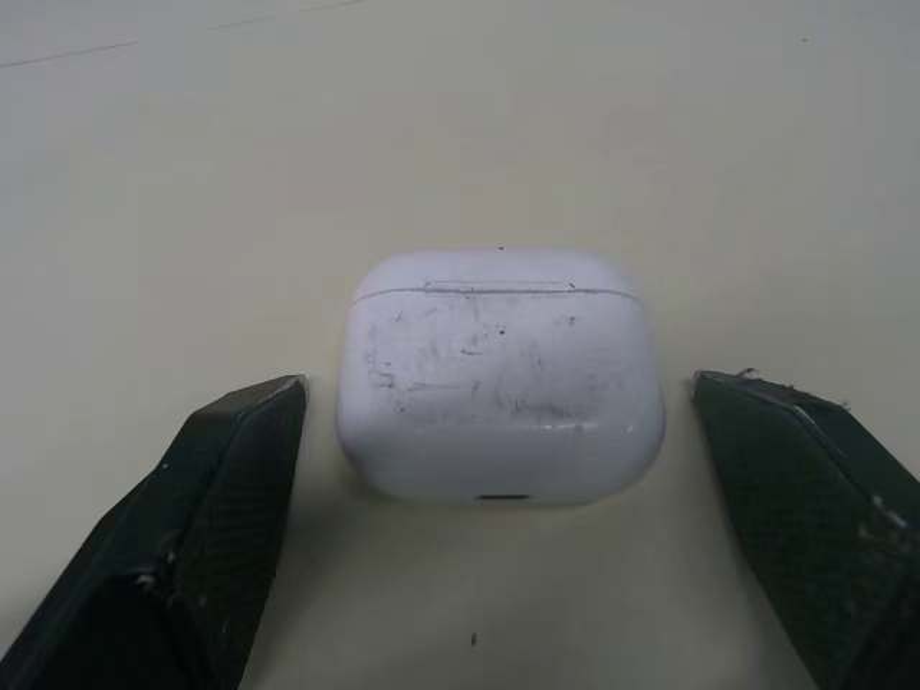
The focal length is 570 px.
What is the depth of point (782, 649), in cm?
7.9
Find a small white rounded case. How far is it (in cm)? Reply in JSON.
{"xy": [499, 380], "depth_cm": 8.2}
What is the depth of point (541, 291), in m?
0.089
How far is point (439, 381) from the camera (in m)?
0.082
